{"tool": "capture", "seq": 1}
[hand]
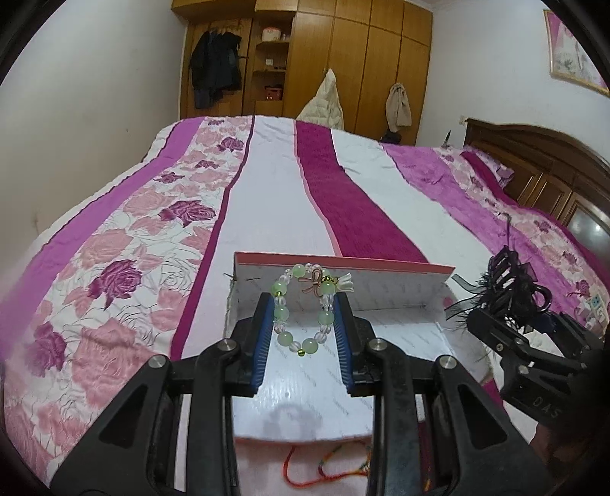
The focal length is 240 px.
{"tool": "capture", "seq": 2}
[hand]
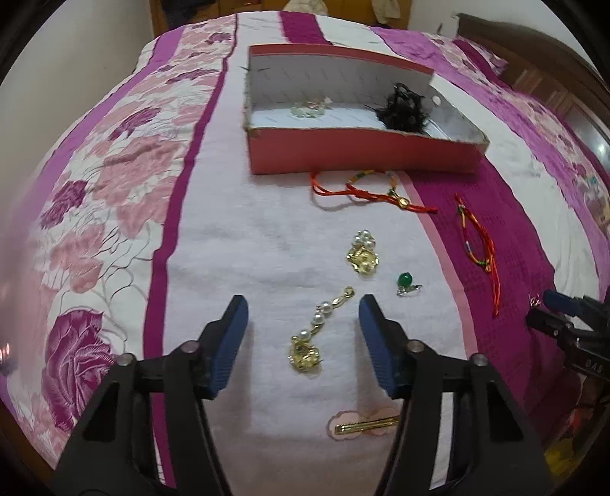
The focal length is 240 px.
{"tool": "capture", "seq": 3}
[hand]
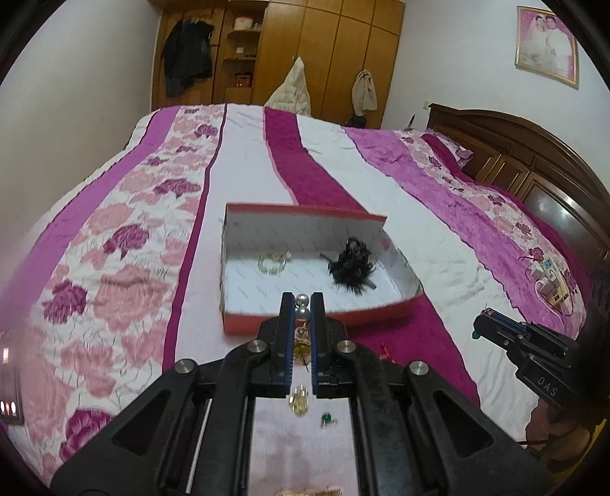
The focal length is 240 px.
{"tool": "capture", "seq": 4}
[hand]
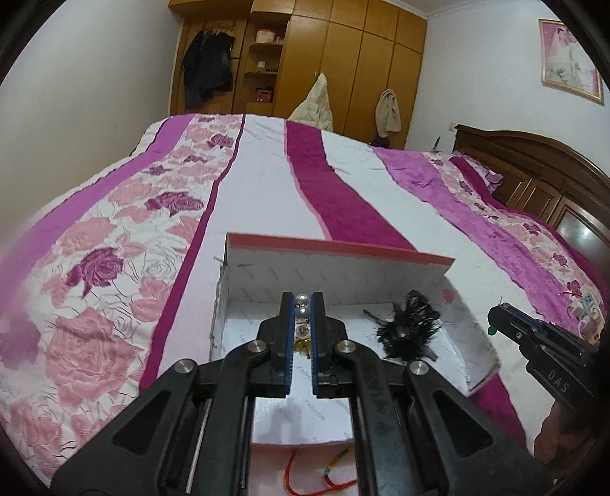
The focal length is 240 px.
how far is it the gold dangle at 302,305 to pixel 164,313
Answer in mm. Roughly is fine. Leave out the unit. 165
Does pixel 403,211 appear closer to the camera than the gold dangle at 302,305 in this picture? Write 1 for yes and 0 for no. 0
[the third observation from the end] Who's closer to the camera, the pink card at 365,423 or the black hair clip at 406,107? pink card
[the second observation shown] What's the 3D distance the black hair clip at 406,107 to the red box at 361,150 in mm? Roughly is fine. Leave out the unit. 138
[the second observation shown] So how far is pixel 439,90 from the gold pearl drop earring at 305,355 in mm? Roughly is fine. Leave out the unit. 618
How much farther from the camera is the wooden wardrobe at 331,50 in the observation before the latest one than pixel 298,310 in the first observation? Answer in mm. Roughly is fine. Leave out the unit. 1640
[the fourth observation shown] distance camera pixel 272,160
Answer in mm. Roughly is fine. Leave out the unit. 803
